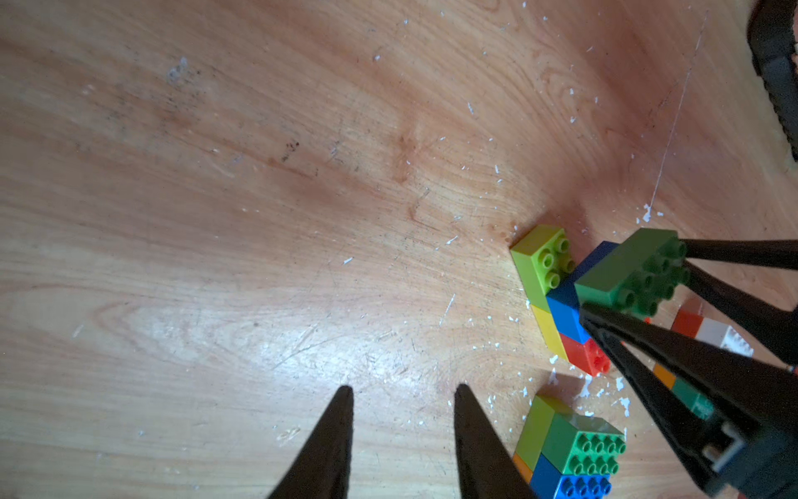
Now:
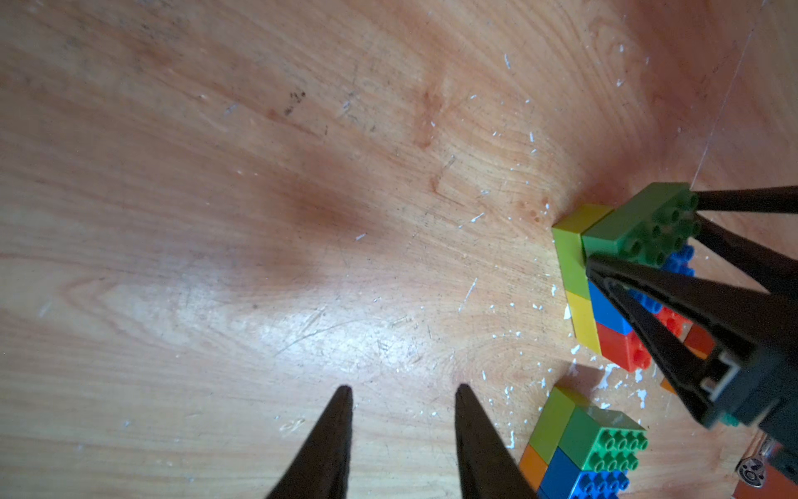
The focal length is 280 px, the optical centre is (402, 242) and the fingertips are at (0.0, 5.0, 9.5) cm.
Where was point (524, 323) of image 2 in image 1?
[502, 334]
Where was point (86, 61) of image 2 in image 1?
[124, 128]
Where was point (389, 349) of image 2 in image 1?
[376, 361]
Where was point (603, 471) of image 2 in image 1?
[584, 475]
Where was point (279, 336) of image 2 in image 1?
[277, 351]
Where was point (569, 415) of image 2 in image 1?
[549, 422]
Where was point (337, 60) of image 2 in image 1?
[325, 116]
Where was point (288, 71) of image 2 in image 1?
[285, 127]
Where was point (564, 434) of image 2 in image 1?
[546, 440]
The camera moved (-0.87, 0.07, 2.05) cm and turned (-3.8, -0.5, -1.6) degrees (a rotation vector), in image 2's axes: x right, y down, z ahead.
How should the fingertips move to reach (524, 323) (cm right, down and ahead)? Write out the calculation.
Match in image 1: (502, 334)
Lens distortion: small
With the camera's turn undone = (502, 334) rotated by (3.8, 0.5, 1.6) degrees = (500, 317)
Disparity in x = 500 - 524 = -24 px
Pixels from centre = 500 - 402 = 98 px
Depth = (focal length · move right - pixels from centre · move ahead) / disparity = (280 · (-0.87) - 98 · 2.05) / (-24) = (-243.6 - 200.9) / (-24) = -444.5 / (-24) = 18.5 cm
Right of the camera ≈ 8.0 cm
Down from the camera ≈ 5.0 cm
From the fingertips = (right, down, depth) - fingertips = (8.0, 5.0, 18.5) - (0.0, 5.0, 9.5) = (8.0, 0.0, 9.0) cm
Would the fingertips close on that exact spot? no
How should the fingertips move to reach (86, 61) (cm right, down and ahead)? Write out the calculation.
Match in image 1: (124, 128)
Lens distortion: small
With the camera's turn undone = (124, 128) rotated by (3.8, 0.5, 1.6) degrees = (124, 99)
Disparity in x = 124 - 86 = 38 px
Pixels from centre = 124 - 402 = -278 px
Depth = (focal length · move right - pixels from centre · move ahead) / disparity = (280 · (-0.87) - (-278) · 2.05) / 38 = (-243.6 - (-569.9)) / 38 = 326.3 / 38 = 8.6 cm
Right of the camera ≈ -9.7 cm
Down from the camera ≈ -5.2 cm
From the fingertips = (right, down, depth) - fingertips = (-9.7, -5.2, 8.6) - (0.0, 5.0, 9.5) = (-9.7, -10.2, -0.9) cm
Would the fingertips close on that exact spot? no
